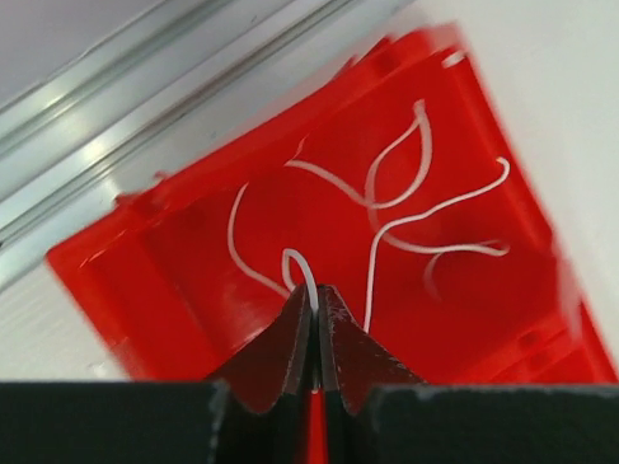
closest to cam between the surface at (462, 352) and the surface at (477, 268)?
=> surface at (462, 352)
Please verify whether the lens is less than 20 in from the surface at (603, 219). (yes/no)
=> Yes.
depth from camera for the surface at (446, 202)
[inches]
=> 9.6
